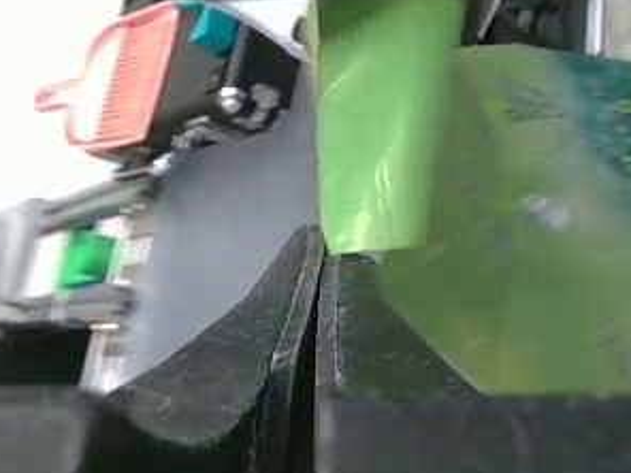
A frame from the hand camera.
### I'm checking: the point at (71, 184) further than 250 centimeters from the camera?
No

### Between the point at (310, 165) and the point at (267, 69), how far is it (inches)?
3.4 inches

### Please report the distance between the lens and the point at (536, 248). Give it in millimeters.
214 millimeters

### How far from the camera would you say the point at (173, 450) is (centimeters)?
4.4 centimeters

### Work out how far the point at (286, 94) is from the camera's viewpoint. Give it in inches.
26.2 inches

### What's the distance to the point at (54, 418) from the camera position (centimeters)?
3.5 centimeters

